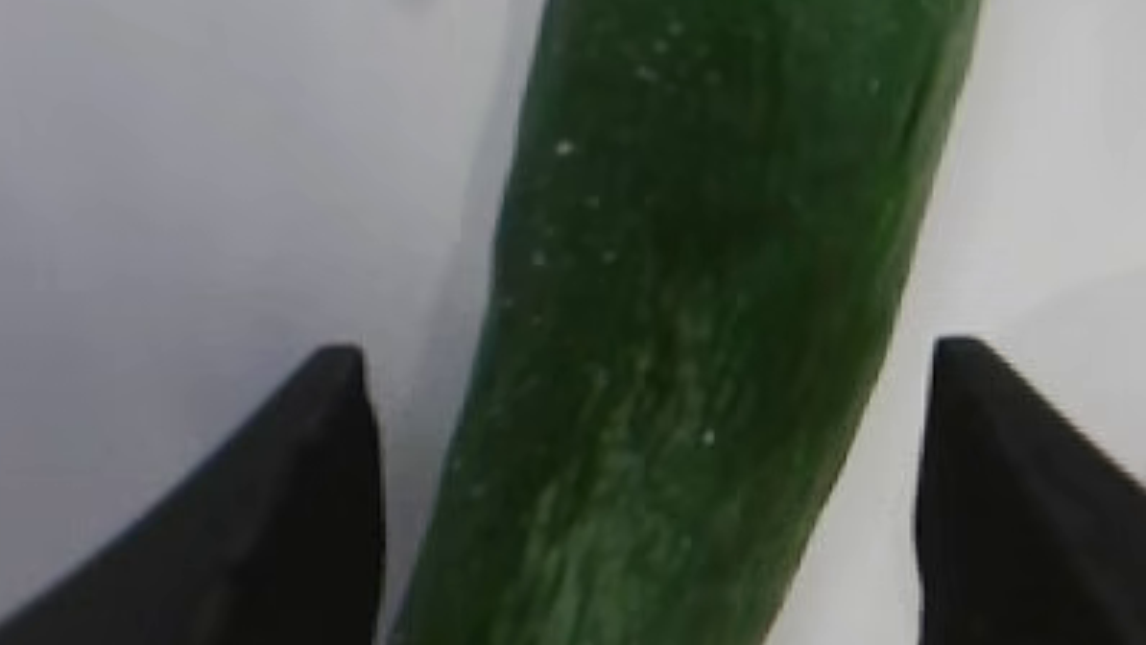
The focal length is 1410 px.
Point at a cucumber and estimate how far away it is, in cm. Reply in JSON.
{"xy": [750, 59], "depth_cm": 13.2}
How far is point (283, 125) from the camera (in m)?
0.187
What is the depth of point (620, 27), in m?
0.135
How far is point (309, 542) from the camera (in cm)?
9.8
